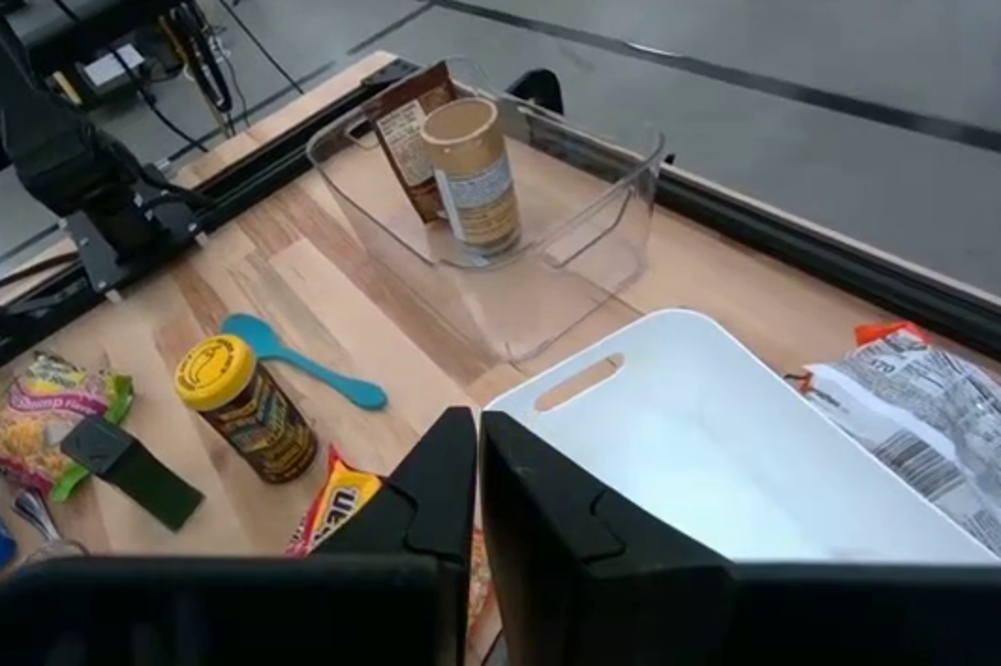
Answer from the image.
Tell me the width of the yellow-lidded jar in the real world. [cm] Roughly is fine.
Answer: 4 cm
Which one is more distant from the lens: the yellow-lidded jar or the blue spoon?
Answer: the blue spoon
